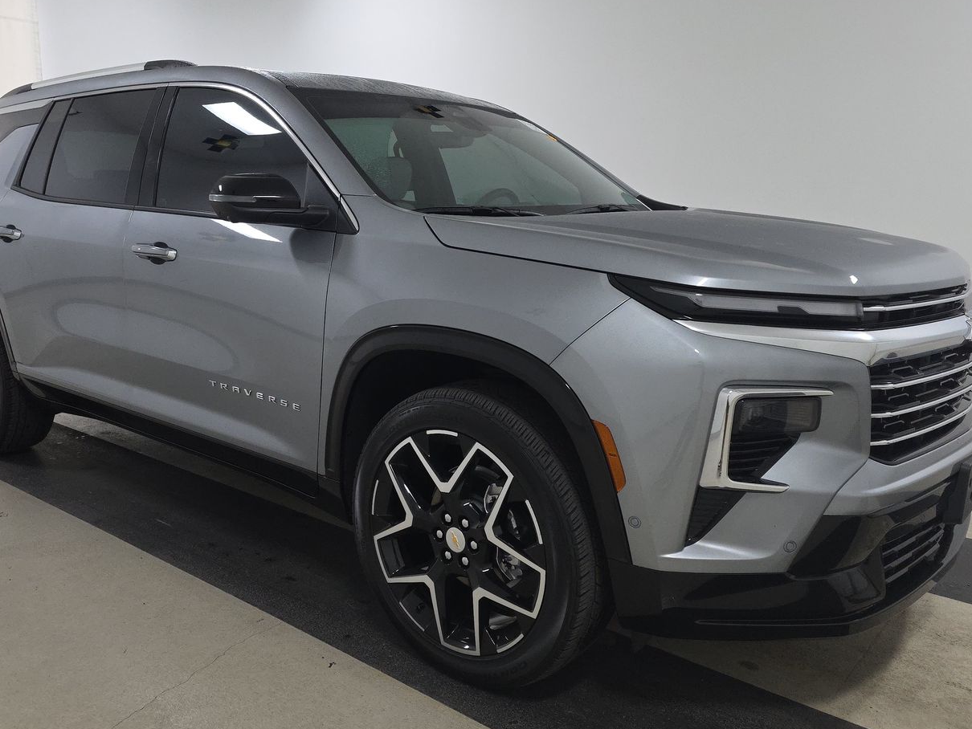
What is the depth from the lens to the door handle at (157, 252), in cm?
301.1
